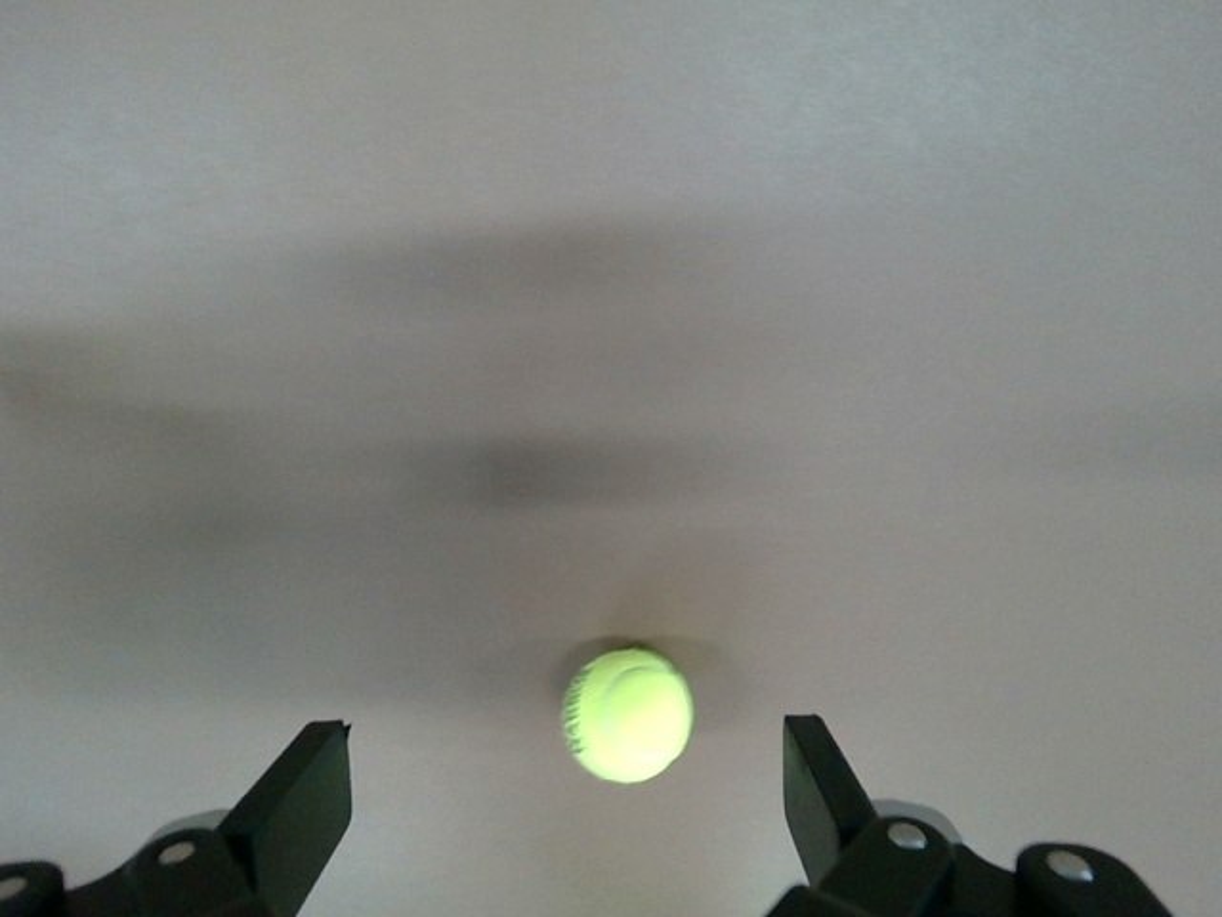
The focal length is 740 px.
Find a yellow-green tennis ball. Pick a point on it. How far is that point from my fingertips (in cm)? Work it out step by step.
Where the fingertips would meet: at (566, 730), depth ≈ 16.4 cm
Yellow-green tennis ball: at (631, 715), depth ≈ 36.9 cm
Ahead = object depth - fingertip depth = 36.9 - 16.4 = 20.5 cm
Right of the fingertips ≈ 1.9 cm
Down from the fingertips ≈ 6.7 cm
Distance = √(ahead² + right² + down²) = √(20.5² + 1.9² + 6.7²) = 21.7 cm
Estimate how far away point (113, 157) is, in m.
0.35
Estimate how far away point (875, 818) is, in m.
0.11
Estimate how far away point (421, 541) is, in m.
0.41
